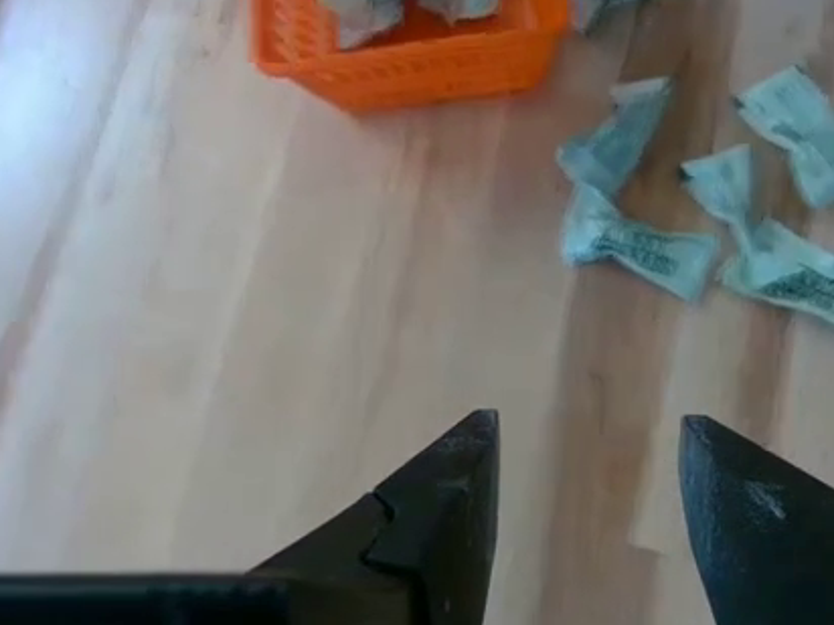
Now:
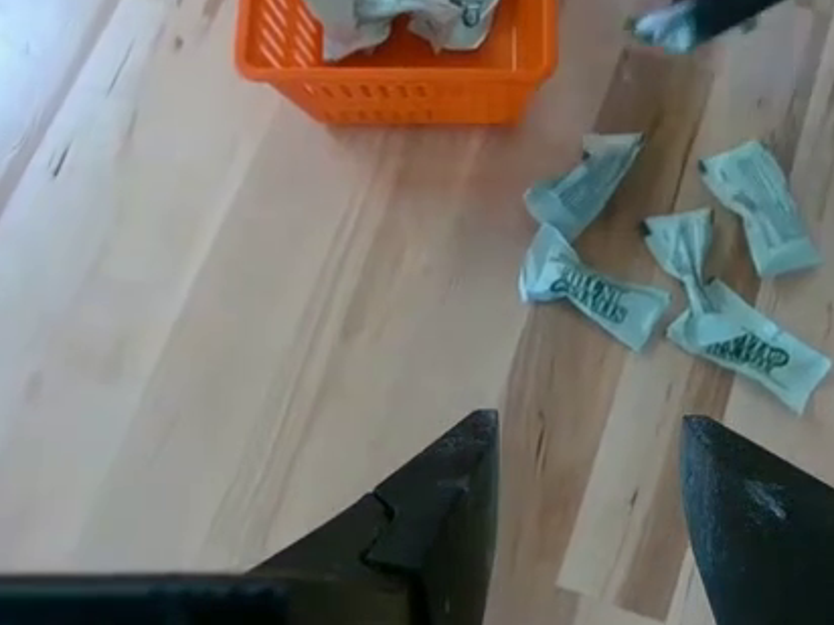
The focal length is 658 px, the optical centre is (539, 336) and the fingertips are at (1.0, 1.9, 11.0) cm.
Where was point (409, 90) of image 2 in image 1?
[428, 65]
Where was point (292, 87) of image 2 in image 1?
[311, 80]
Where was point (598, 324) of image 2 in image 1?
[647, 278]
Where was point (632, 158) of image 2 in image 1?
[663, 103]
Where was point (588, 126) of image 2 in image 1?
[613, 77]
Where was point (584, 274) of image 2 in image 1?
[626, 228]
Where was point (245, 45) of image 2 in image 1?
[261, 44]
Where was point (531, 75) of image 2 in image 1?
[549, 33]
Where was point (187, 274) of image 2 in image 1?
[237, 281]
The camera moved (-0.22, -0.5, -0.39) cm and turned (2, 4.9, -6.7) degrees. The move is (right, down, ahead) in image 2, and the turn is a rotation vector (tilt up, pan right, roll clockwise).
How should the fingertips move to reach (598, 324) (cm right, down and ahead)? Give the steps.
In image 1: (647, 278)
Lens distortion: small
With the camera's turn undone = (647, 278) rotated by (-2, -4.9, 6.7) degrees = (594, 311)
Shift in y = 311 - 324 = -13 px
Pixels from centre = 311 - 336 = -25 px
Depth = (focal length * move down - pixels from centre * move ahead) / shift = (658 * (-0.5) - (-25) * (-0.39)) / (-13) = (-329 - 9.75) / (-13) = -338.75 / (-13) = 26.1 cm
Right of the camera = (x - centre x) * depth / focal length = (598 - 539) * 26.1 / 658 = 2.3 cm
Down from the camera = (y - centre y) * depth / focal length = (324 - 336) * 26.1 / 658 = -0.5 cm
Offset = (right, down, depth) - fingertips = (2.3, -0.5, 26.1) - (1.0, 1.9, 11.0) = (1.3, -2.4, 15.1) cm
Between the fingers? no
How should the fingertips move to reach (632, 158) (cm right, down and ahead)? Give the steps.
In image 1: (663, 103)
Lens distortion: small, but there's too little parallax to triangulate reliably
Depth ≈ 27.4 cm
Right of the camera = (x - centre x) * depth / focal length = (632 - 539) * 27.4 / 658 = 3.9 cm
Down from the camera = (y - centre y) * depth / focal length = (158 - 336) * 27.4 / 658 = -7.4 cm
Offset = (right, down, depth) - fingertips = (3.9, -7.4, 27.4) - (1.0, 1.9, 11.0) = (2.9, -9.3, 16.4) cm
Between the fingers? no
